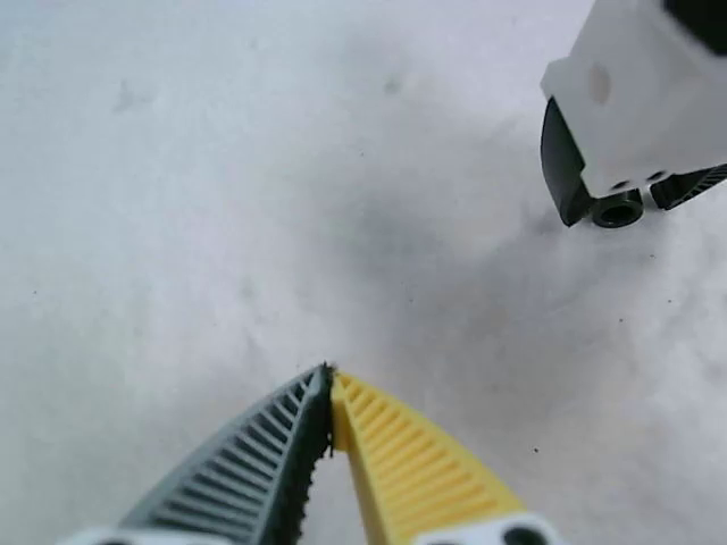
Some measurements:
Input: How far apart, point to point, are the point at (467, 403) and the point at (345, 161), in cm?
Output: 12.4 centimeters
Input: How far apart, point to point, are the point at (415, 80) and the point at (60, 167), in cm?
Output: 18.6 centimeters
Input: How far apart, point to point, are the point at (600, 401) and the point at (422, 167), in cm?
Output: 12.1 centimeters
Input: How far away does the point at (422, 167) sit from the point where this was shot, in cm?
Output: 23.2 centimeters
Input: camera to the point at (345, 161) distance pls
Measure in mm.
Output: 240 millimeters
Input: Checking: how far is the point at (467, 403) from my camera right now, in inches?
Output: 7.0 inches
